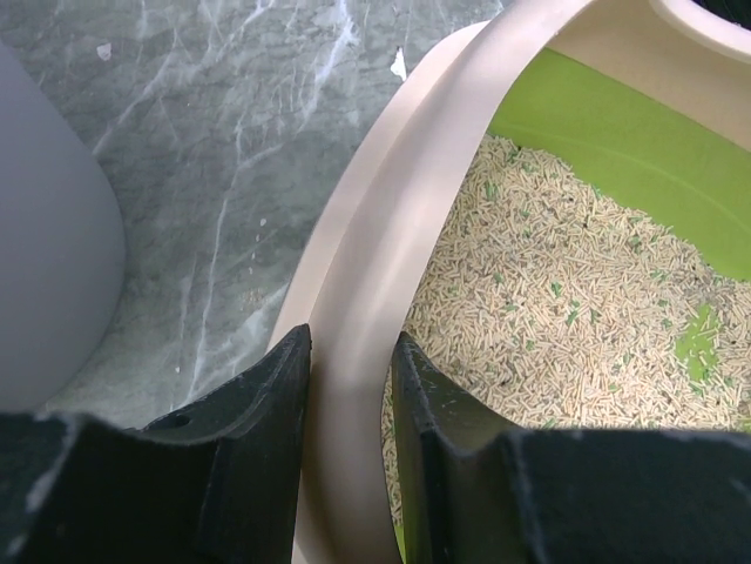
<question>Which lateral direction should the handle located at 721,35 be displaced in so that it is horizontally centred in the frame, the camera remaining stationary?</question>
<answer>left</answer>
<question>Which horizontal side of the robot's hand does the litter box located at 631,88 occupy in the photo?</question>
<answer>right</answer>
